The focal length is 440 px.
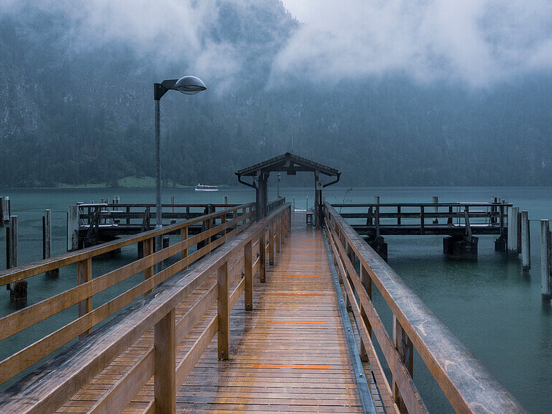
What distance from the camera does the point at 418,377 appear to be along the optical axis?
29.7 ft

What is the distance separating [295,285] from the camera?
7.83 m

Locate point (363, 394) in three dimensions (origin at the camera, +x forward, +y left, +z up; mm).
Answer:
(3636, -709, -1520)

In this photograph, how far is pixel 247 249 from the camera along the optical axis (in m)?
5.52

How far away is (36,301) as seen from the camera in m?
14.0

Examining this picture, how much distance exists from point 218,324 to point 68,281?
1507 centimetres

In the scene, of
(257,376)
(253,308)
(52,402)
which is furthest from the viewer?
(253,308)

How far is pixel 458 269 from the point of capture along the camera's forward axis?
1975 cm

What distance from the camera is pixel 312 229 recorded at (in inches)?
691

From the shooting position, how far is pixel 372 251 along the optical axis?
421 cm

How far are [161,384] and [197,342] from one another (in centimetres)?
101

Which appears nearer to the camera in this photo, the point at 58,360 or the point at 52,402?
the point at 52,402

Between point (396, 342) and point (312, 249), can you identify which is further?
point (312, 249)

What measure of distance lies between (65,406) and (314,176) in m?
14.5

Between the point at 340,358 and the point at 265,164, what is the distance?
13099 mm

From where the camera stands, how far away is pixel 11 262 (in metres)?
13.8

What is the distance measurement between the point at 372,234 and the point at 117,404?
20.1 m

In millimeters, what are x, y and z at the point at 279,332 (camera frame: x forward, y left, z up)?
(5291, -46, -1480)

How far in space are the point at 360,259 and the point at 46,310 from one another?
2.61 metres

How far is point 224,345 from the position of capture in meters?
4.35

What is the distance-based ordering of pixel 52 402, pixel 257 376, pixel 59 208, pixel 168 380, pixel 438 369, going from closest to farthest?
1. pixel 52 402
2. pixel 438 369
3. pixel 168 380
4. pixel 257 376
5. pixel 59 208

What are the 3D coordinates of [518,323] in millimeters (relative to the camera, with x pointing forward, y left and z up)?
(12650, -6908, -3312)

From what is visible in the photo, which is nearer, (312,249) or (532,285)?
(312,249)
